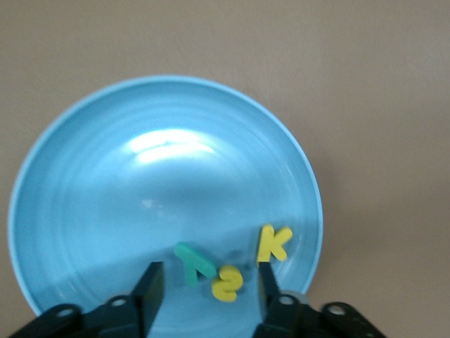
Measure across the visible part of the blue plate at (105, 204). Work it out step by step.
True size ≈ 19.4 cm
Edges: (10, 207), (321, 207)
Size in the image = 321 - 10 = 311 px
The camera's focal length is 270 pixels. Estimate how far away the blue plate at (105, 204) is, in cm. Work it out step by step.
Depth = focal length × true size / size in the image = 270 × 19.4 / 311 = 16.8 cm
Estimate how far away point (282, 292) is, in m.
0.125
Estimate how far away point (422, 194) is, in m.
0.221
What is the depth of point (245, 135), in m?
0.190
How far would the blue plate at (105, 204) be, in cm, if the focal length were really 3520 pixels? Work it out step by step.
Depth = focal length × true size / size in the image = 3520 × 19.4 / 311 = 219.6 cm
